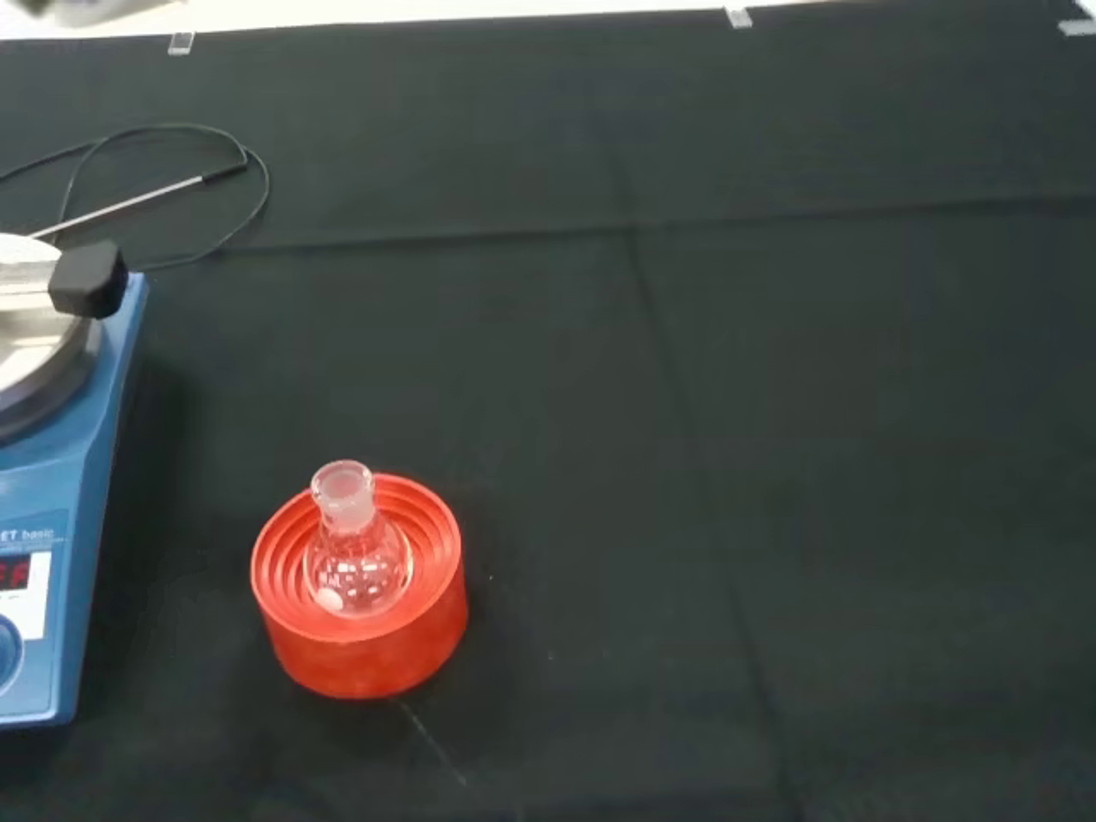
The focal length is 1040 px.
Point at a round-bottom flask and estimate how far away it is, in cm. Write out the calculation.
Position in the image: (357, 557)
Opposite edges: (357, 463), (357, 615)
Size in the image = 615 − 463 = 152 px
Physical size ≈ 6.9 cm
Distance = focal length × physical size / size in the image = 1040 × 6.9 / 152 = 47.2 cm
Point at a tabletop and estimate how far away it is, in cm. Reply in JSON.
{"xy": [771, 430], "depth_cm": 59.5}
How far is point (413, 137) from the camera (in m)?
0.810
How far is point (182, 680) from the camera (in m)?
0.481
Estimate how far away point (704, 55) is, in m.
0.910
